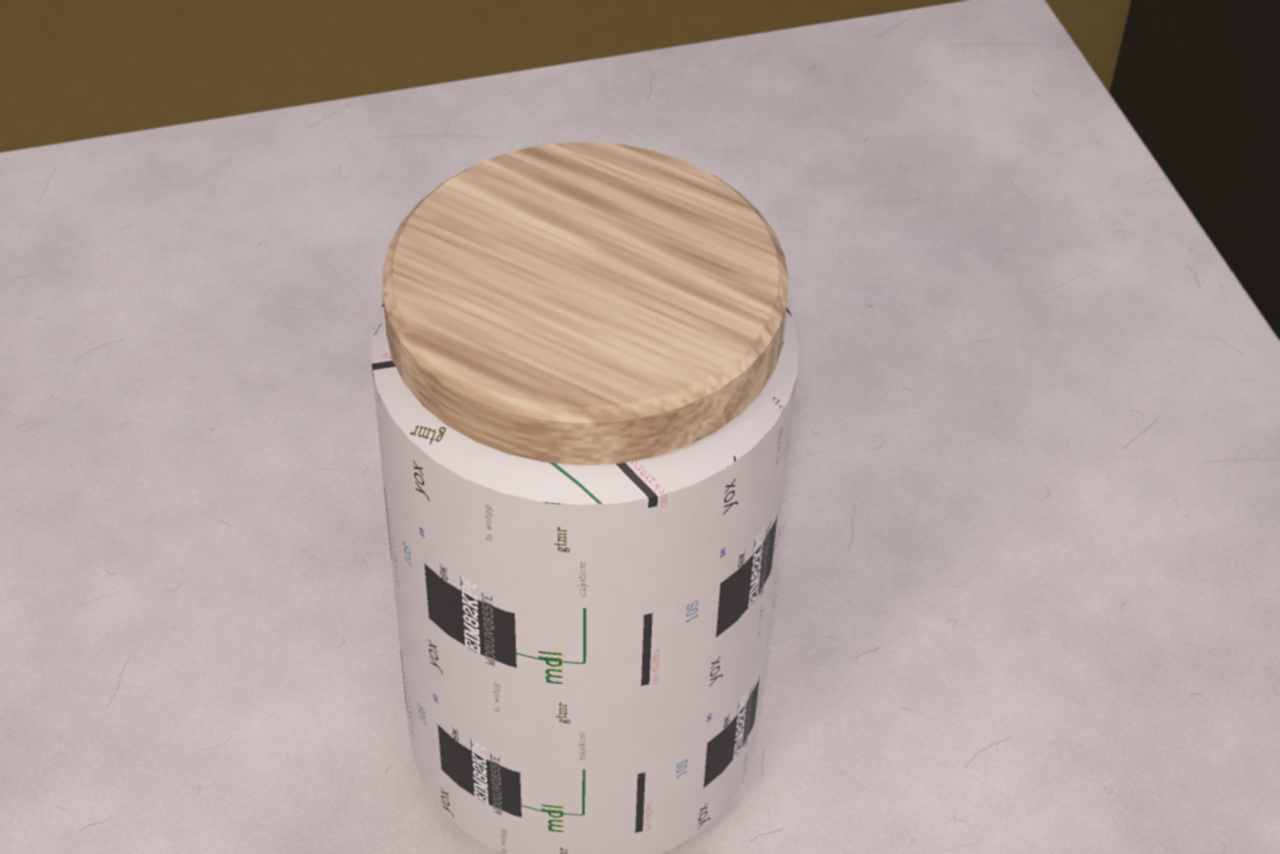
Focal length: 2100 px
Please tell me the depth of the jar at x=584, y=491 as seen from the camera. Use a full sentence.
In camera coordinates, the jar at x=584, y=491 has a depth of 37.6 cm.

Which is further off, the spot at pixel x=266, y=394 or the spot at pixel x=422, y=230? Use a full sentence.
Looking at the spot at pixel x=266, y=394 and the spot at pixel x=422, y=230, the one further back is the spot at pixel x=266, y=394.

How much distance separates the camera from the spot at pixel x=545, y=373? Use a full sentence.
The spot at pixel x=545, y=373 lies at roughly 37.0 cm from the camera.

Is the spot at pixel x=917, y=236 in front of the spot at pixel x=655, y=541, as seen from the camera? (yes/no)
no

in the picture how much farther away the spot at pixel x=507, y=15 is than the spot at pixel x=697, y=271
Use a full sentence.
The depth of the spot at pixel x=507, y=15 exceeds that of the spot at pixel x=697, y=271 by 163.1 cm.

Between the spot at pixel x=545, y=373 and the jar at x=584, y=491, what's the distance? Use a full sentence.
The jar at x=584, y=491 lies at a distance from the spot at pixel x=545, y=373 of about 2.3 cm.

